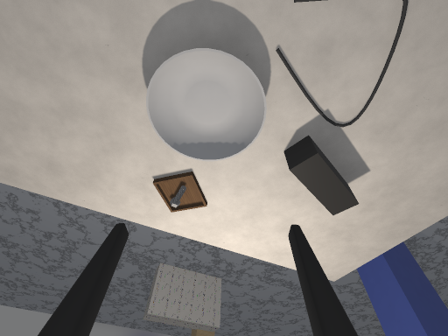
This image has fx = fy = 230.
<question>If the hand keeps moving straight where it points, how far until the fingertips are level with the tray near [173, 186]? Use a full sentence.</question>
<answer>The fingertips would draw level with the tray after a forward move of 27.1 cm.</answer>
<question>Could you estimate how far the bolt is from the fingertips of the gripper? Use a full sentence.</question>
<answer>Right now, the bolt is 35.3 cm from the gripper tips.</answer>
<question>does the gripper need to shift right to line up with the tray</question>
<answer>no</answer>
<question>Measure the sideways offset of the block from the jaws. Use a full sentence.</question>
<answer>The off-center distance of the block from the gripper centerline is 16.9 cm right.</answer>
